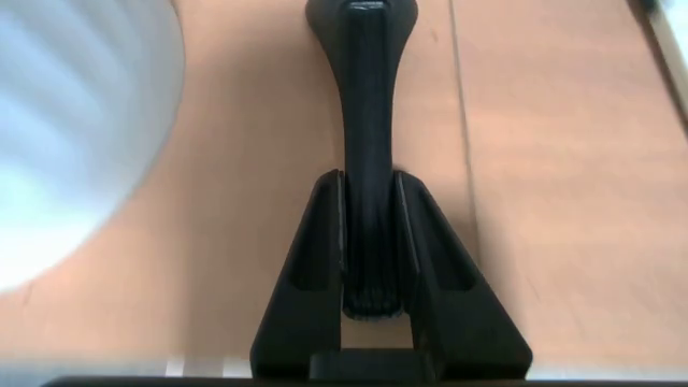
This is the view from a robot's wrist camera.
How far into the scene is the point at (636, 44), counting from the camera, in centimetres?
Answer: 17.4 cm
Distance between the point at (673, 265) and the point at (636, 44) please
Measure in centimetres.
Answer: 11.2 cm
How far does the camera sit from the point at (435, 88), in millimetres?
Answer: 166 mm
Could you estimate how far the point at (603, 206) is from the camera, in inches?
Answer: 5.6 in
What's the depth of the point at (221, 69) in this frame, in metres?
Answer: 0.166 m
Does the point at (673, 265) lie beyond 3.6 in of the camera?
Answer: Yes
